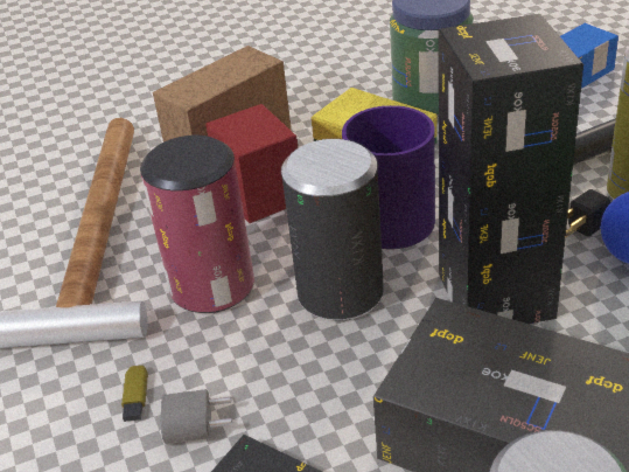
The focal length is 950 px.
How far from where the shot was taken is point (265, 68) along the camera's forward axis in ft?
2.797

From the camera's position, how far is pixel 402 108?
29.97 inches

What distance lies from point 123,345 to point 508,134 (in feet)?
1.055

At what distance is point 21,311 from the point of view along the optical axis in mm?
706

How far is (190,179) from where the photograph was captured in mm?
650

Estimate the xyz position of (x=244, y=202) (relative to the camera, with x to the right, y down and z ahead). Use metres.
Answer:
(-0.058, -0.028, 0.796)

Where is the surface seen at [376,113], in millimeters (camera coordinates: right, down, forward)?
(50, -98, 766)

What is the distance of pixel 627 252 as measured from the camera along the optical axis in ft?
2.298

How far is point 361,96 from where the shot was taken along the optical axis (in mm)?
898

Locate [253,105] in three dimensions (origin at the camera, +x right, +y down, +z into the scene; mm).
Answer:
(-54, -117, 859)

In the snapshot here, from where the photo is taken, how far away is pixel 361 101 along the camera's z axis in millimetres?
891

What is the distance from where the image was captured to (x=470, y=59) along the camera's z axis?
22.54 inches

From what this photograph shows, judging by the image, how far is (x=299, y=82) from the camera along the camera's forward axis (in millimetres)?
991
